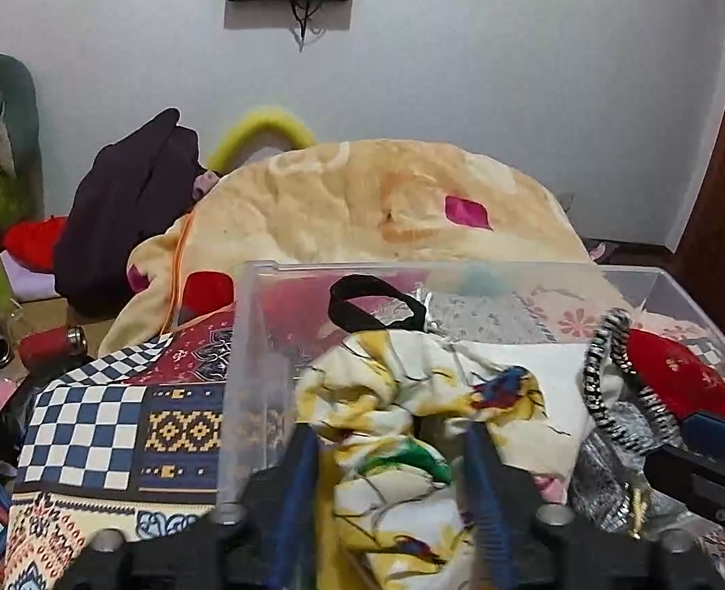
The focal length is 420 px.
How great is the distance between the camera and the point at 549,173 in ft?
5.356

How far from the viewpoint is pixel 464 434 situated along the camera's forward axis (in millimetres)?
108

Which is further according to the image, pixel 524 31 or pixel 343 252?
pixel 524 31

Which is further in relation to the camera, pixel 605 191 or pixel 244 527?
pixel 605 191

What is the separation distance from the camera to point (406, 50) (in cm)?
127.6

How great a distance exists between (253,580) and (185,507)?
0.136 m

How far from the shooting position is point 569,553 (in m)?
0.055

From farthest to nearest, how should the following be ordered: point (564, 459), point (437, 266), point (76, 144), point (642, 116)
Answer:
point (642, 116)
point (76, 144)
point (437, 266)
point (564, 459)

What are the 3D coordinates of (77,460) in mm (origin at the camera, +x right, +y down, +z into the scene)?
(-157, 85, 177)

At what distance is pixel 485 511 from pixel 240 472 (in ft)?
0.225

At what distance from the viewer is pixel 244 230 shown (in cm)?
63.2

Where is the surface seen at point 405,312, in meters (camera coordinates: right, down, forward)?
(0.018, 0.007, 0.175)

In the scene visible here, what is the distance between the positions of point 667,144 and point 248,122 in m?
1.910

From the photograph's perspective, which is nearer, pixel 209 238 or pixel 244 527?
pixel 244 527

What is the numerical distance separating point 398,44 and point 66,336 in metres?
1.298

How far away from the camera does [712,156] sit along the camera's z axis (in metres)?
1.562

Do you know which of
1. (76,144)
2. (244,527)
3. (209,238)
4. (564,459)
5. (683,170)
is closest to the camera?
(244,527)

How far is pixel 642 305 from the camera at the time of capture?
0.237m

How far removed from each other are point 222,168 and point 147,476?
139.3cm

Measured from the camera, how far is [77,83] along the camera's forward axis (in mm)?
1101

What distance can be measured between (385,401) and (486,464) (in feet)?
0.131

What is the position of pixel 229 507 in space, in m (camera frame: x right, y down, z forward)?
(-0.028, 0.043, 0.075)

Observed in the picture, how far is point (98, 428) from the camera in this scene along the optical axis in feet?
0.641
